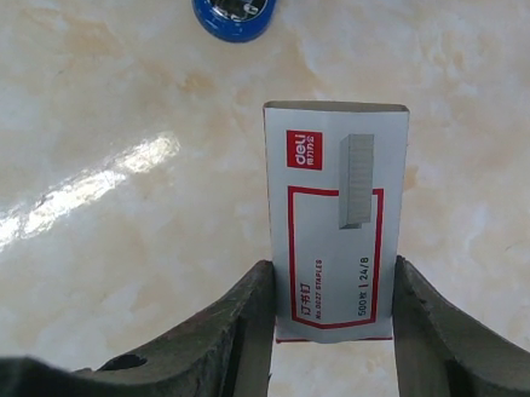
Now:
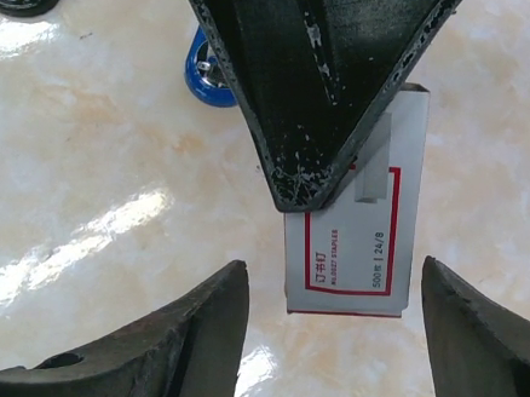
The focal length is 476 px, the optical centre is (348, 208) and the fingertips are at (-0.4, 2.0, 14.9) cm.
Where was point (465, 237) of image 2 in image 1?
[495, 201]
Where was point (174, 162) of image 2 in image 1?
[180, 103]
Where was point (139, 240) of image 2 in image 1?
[141, 189]
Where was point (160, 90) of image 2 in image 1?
[165, 19]
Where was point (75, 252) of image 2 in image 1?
[70, 199]
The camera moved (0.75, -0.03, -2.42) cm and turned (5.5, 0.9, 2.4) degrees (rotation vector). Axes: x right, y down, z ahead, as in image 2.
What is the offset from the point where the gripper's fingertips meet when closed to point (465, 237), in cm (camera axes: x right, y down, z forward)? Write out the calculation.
Match in image 1: (495, 201)
Lens distortion: small
Without the rotation = (495, 201) rotated by (-5.5, -0.9, -2.4) degrees = (488, 241)
Shift in x = 488 - 465 = 23 px
Pixels from centre = 488 - 348 = 140 px
Depth = (focal length * move right - pixels from centre * move ahead) / shift = (476 * 0.75 - 140 * (-2.42)) / 23 = (357 - (-338.8)) / 23 = 695.8 / 23 = 30.3 cm
Right of the camera = (x - centre x) * depth / focal length = (465 - 348) * 30.3 / 476 = 7.4 cm
Down from the camera = (y - centre y) * depth / focal length = (237 - 208) * 30.3 / 476 = 1.8 cm
Offset = (right, down, depth) - fingertips = (7.4, 1.8, 30.3) - (-0.4, 2.0, 14.9) = (7.8, -0.2, 15.4) cm
Is that point where the fingertips would close? no
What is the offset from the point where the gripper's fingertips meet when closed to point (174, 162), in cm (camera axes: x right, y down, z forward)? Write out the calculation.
Match in image 1: (180, 103)
Lens distortion: small
Without the rotation = (180, 103) rotated by (-5.5, -0.9, -2.4) degrees = (171, 157)
Shift in y = 157 - 162 = -5 px, too small to triangulate
Depth: about 24.6 cm
Right of the camera = (x - centre x) * depth / focal length = (174 - 348) * 24.6 / 476 = -9.0 cm
Down from the camera = (y - centre y) * depth / focal length = (162 - 208) * 24.6 / 476 = -2.4 cm
Offset = (right, down, depth) - fingertips = (-9.0, -2.4, 24.6) - (-0.4, 2.0, 14.9) = (-8.6, -4.4, 9.7) cm
Is that point where the fingertips would close? no
